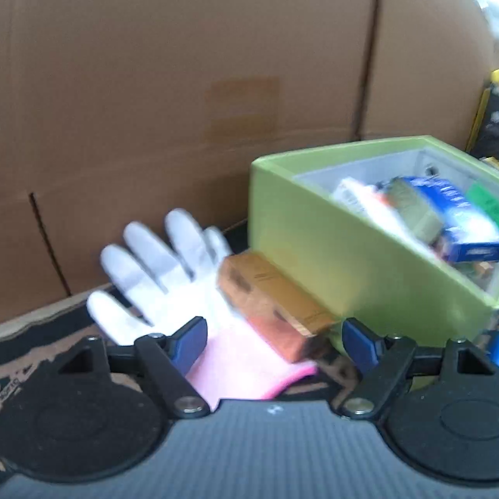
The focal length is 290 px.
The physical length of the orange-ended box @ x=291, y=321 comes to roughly 3in.
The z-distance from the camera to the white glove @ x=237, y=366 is 6in.
